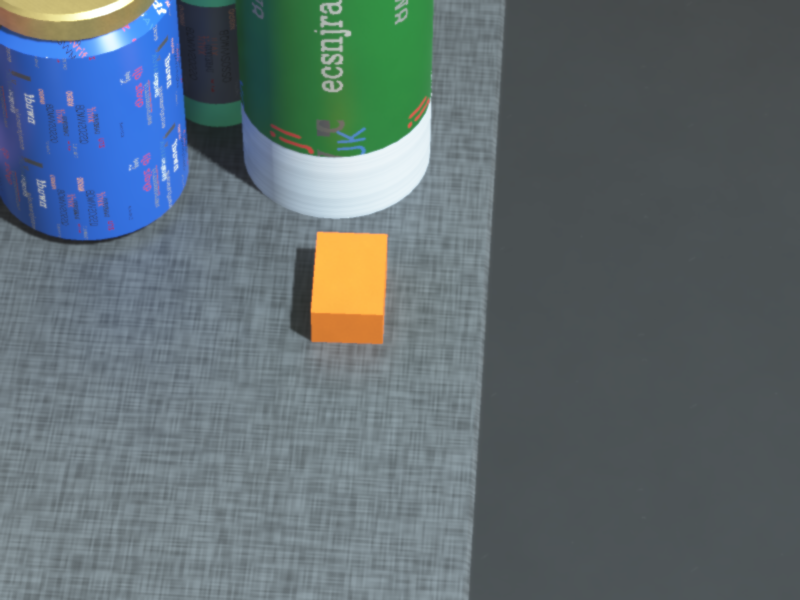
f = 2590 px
far object pixel (122, 112) vs pixel (557, 139): Pixel (557, 139)
range to the block located at (349, 288): 1138 millimeters
camera range to pixel (26, 1): 1084 millimeters
